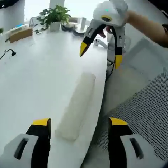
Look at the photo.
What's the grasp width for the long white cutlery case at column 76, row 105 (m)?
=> Approximately 0.059 meters.
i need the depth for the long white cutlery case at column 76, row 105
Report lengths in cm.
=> Approximately 23.5 centimeters.
